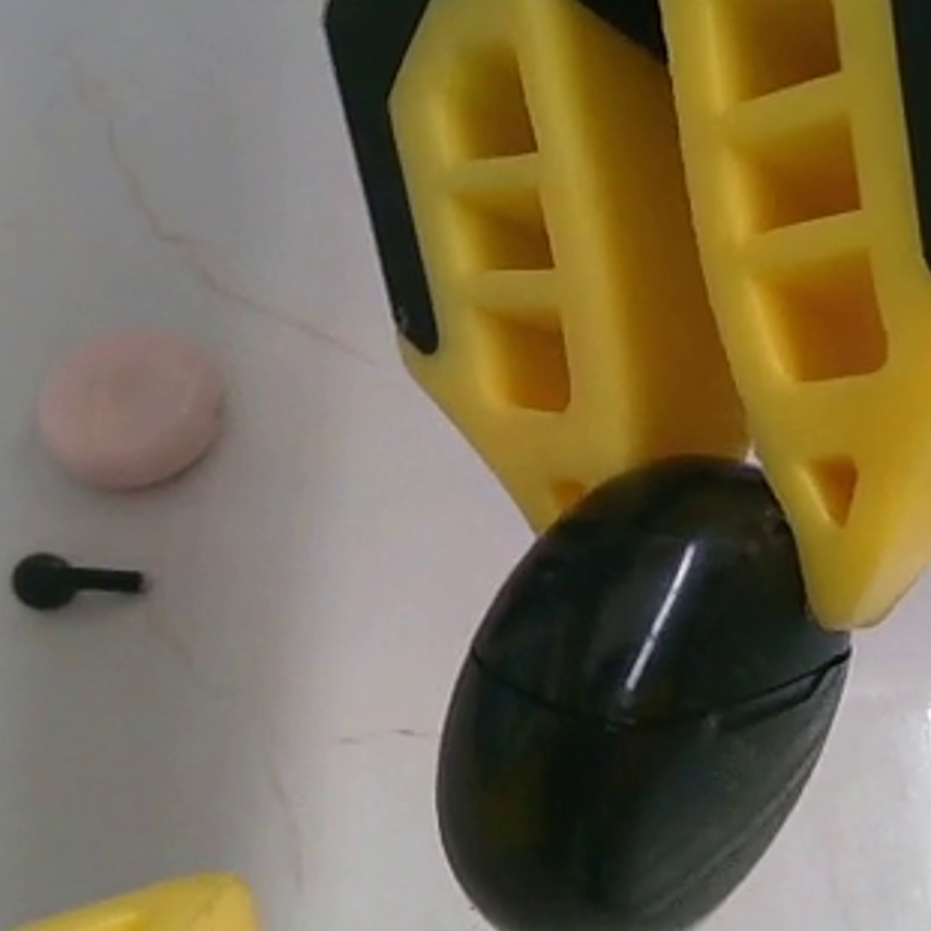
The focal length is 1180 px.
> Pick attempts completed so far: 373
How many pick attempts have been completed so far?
So far, 373 pick attempts have been completed.
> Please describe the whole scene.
Yellow gripper fingers with black parts are at a glossy black, egg-shaped object over a pale surface with thin veins. To the left lie a round pale-pink object and a small black item with a round head and a short stem. Part of another yellow object shows in the bottom left corner.
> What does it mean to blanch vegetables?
Boil them briefly, then cool them in ice water
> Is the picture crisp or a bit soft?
A bit soft and grainy
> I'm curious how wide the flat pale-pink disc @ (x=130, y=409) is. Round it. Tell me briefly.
Roughly 5 centimeters.
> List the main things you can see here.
Yellow gripper fingers, glossy black rounded object, pale-pink disc, small black stemmed item, pale veined surface
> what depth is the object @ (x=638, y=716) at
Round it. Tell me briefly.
Estimated at 9 centimeters.
